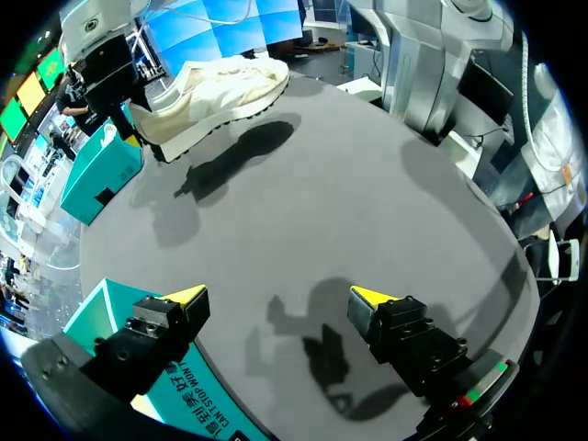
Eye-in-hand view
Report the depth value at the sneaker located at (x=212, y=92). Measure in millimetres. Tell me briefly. Somewhere near 224 millimeters.
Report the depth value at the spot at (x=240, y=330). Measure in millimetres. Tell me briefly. Somewhere near 236 millimeters.
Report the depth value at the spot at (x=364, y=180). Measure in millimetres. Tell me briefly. Somewhere near 316 millimeters.
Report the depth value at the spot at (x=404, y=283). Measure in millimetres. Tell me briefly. Somewhere near 231 millimeters.
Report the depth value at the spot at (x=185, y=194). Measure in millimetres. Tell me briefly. Somewhere near 361 millimeters.
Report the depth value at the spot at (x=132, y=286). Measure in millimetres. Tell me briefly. Somewhere near 284 millimeters.
